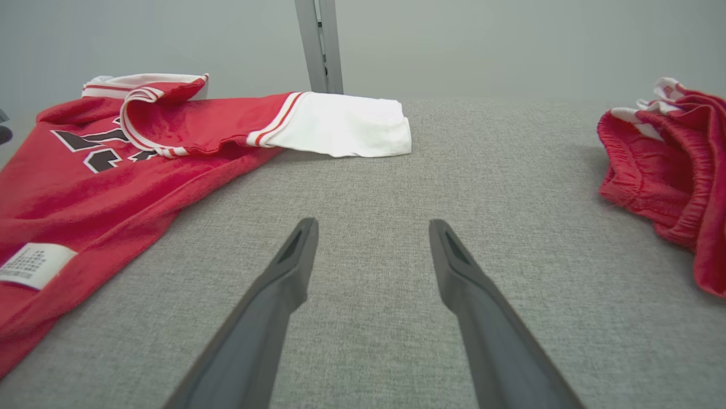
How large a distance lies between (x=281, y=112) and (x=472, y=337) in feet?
0.791

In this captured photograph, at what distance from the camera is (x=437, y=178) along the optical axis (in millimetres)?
215

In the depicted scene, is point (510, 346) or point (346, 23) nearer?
point (510, 346)

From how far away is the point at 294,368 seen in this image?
0.128 meters

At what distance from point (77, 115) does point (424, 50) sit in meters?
0.558

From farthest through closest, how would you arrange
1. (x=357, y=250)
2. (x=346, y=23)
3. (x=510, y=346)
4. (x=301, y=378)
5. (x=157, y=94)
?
(x=346, y=23)
(x=157, y=94)
(x=357, y=250)
(x=301, y=378)
(x=510, y=346)

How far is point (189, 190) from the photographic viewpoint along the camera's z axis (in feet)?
0.638

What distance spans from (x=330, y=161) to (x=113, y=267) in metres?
0.163

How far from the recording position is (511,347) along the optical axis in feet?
0.201

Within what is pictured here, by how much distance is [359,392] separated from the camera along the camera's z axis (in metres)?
0.120

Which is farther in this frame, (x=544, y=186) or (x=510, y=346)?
(x=544, y=186)

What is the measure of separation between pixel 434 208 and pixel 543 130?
0.526 ft

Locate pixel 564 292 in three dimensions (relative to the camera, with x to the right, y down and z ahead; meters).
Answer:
(0.106, 0.048, 0.145)

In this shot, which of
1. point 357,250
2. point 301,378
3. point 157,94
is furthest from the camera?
point 157,94

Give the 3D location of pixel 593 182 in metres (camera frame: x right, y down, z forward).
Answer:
(0.173, -0.015, 0.205)

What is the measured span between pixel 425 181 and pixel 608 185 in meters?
0.119

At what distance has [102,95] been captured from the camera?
28.9 cm

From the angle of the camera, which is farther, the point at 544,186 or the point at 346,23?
the point at 346,23

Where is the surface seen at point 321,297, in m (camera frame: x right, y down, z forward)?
(-0.022, 0.051, 0.150)

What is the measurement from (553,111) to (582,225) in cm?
17.9

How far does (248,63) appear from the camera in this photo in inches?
24.23

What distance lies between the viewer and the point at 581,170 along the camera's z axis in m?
0.216

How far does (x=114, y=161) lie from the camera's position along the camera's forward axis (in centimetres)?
23.1
